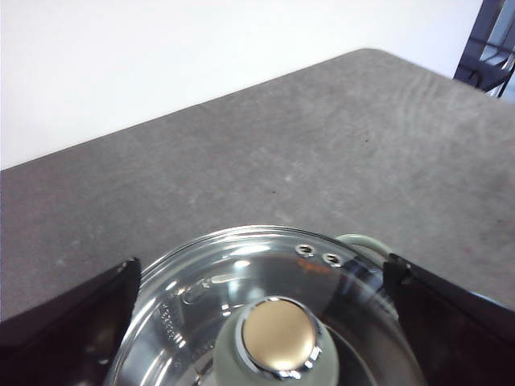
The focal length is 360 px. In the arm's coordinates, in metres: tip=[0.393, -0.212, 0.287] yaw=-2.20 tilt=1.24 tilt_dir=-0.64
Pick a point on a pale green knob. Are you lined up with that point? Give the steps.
Pale green knob: at (278, 337)
Going straight down, the gripper lands at: (261, 375)
Error right in the picture ≈ 0.009 m
Error up in the picture ≈ 0.019 m
Picture right, in the arm's axes = (cos(yaw), sin(yaw)) = (cos(-2.20), sin(-2.20)) = (-0.589, -0.808)
Picture up, in the arm's axes = (-sin(yaw), cos(yaw)) = (0.808, -0.589)
Move = error right * picture right + error up * picture up = 0.009 * (-0.589, -0.808) + 0.019 * (0.808, -0.589) = (0.010, -0.018) m
Goal = tip + move = (0.393, -0.212) + (0.010, -0.018) = (0.403, -0.230) m
Length of the move = sqrt(0.010^2 + (-0.018)^2) = 0.021 m
Lined up (within 0.02 m)? 0.021 >= 0.02, so no
